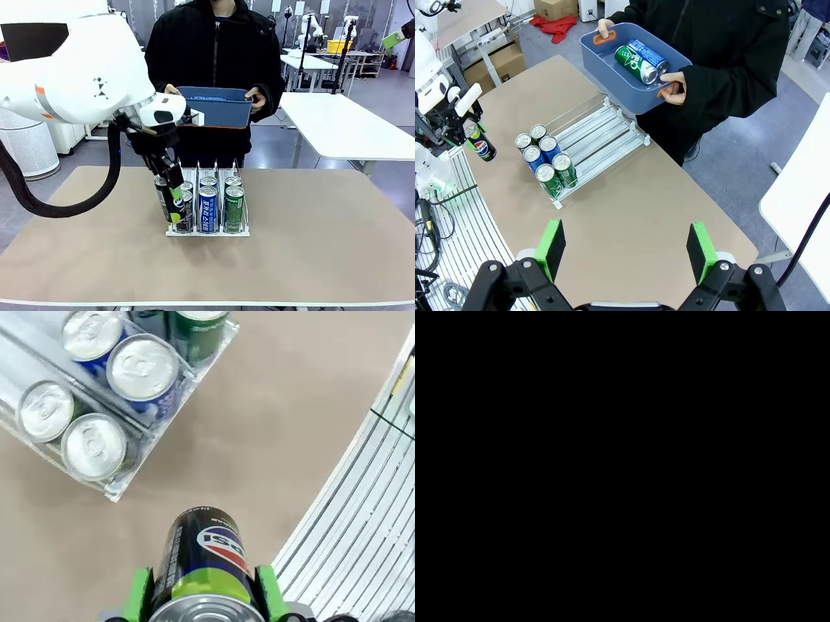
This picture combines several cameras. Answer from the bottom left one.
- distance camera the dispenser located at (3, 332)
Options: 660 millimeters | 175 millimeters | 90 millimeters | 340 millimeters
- 340 millimeters
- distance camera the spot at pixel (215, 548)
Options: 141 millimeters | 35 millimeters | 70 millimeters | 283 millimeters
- 141 millimeters
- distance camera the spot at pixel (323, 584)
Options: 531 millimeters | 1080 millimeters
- 531 millimeters
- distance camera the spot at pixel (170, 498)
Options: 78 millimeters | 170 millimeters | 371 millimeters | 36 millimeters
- 371 millimeters
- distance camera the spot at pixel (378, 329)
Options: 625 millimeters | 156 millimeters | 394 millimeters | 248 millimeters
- 394 millimeters
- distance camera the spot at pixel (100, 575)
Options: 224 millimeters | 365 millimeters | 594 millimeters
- 365 millimeters
